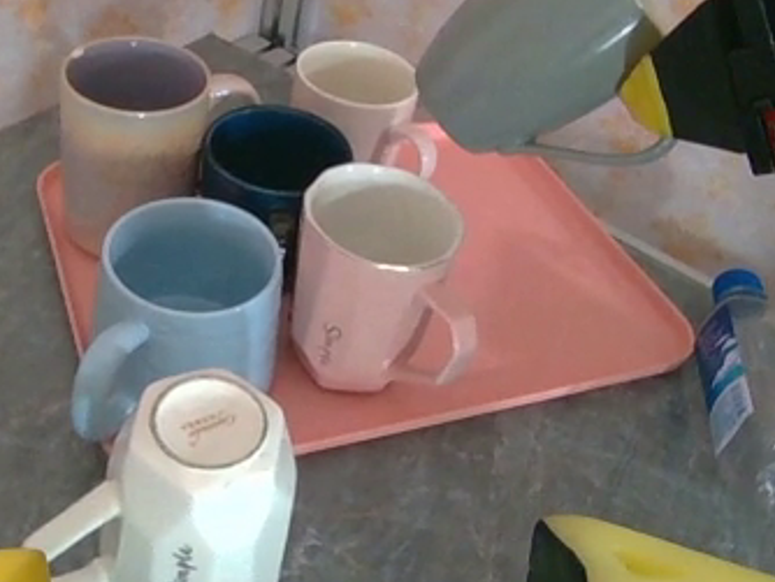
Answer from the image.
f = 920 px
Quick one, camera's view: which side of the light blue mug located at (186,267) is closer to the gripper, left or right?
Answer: right
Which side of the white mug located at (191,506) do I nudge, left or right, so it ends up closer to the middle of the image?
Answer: left
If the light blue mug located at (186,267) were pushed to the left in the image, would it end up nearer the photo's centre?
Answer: no
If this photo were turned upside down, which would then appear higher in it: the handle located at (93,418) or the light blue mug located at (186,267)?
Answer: the handle
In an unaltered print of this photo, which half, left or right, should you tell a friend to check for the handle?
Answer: left
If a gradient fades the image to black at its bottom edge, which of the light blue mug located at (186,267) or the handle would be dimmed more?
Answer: the handle
